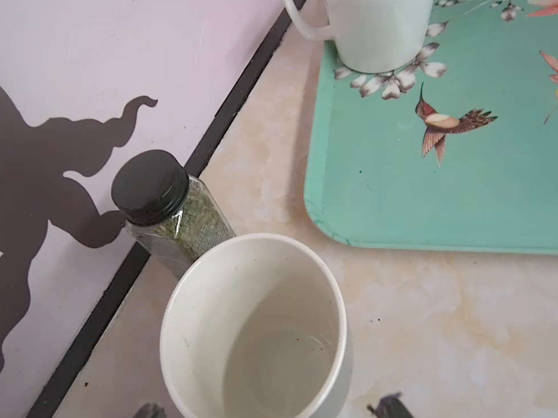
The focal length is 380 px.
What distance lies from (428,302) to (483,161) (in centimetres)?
11.0

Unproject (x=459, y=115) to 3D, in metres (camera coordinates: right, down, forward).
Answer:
(0.144, -0.070, 0.309)

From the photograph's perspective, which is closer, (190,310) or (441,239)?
(190,310)

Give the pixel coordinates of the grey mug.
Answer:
(257, 338)

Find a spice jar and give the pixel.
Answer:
(162, 202)

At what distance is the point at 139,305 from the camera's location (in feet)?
0.962

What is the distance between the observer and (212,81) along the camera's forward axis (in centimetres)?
41.2

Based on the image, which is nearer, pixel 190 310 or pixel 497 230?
pixel 190 310

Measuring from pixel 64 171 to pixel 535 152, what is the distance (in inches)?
13.80

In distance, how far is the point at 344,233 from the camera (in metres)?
0.280

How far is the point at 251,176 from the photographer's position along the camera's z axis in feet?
1.098

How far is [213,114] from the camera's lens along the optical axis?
0.413 m

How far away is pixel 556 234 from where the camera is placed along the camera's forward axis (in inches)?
9.65

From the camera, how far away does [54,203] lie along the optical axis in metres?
0.289

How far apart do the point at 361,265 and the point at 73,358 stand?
0.237 m

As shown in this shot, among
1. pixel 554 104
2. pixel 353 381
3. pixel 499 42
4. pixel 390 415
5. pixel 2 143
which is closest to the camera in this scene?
pixel 390 415

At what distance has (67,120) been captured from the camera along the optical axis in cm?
28.8

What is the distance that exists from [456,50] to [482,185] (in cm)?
13.9

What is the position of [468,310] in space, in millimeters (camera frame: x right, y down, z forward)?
(115, 58, 237)
